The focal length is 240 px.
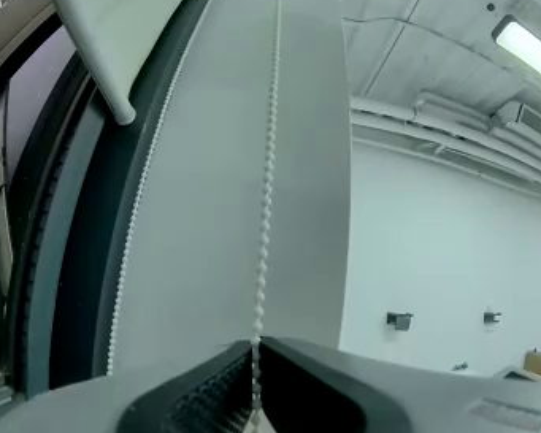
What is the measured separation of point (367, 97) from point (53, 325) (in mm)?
2325

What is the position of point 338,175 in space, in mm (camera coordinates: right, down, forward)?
(75, -45, 260)

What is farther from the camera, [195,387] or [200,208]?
[200,208]

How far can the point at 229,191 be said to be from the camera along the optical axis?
246 mm

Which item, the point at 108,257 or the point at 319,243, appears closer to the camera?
the point at 108,257

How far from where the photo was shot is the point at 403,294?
1.724 meters

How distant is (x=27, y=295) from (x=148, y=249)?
0.394 ft

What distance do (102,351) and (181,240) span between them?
0.445 ft

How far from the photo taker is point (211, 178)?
0.249 metres

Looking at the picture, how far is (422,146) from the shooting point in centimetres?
196.0

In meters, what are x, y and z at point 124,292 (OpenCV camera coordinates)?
(-0.147, 0.077, 0.209)

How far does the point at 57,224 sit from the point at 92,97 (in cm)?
12.5

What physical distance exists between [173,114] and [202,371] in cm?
28.1

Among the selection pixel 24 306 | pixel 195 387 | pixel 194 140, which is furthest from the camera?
pixel 194 140

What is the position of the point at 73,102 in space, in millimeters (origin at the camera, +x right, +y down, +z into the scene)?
(-186, -114, 174)

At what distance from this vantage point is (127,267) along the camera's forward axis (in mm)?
216

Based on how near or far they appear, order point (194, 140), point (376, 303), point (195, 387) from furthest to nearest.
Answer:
point (376, 303) > point (194, 140) > point (195, 387)

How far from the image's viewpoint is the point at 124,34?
0.173 metres

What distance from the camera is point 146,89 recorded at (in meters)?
0.235

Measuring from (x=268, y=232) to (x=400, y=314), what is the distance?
74.35 inches

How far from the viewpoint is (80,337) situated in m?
0.165

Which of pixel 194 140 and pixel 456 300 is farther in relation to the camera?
pixel 456 300

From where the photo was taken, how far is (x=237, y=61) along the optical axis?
296 millimetres
